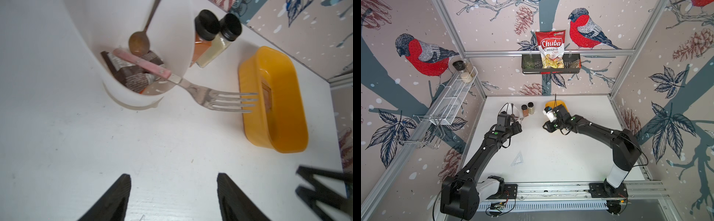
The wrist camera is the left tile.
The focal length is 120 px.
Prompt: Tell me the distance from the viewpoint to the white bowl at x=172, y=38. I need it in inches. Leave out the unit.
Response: 7.1

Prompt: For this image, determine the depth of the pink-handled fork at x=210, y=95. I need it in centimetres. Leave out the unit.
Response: 14.2

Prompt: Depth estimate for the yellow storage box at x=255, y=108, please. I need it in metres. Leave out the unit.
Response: 0.287

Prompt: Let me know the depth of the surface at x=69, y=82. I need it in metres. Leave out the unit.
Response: 0.202

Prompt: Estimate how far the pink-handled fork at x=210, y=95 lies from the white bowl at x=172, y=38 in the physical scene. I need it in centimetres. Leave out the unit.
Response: 9.9

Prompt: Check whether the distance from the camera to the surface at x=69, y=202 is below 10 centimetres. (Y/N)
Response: N.

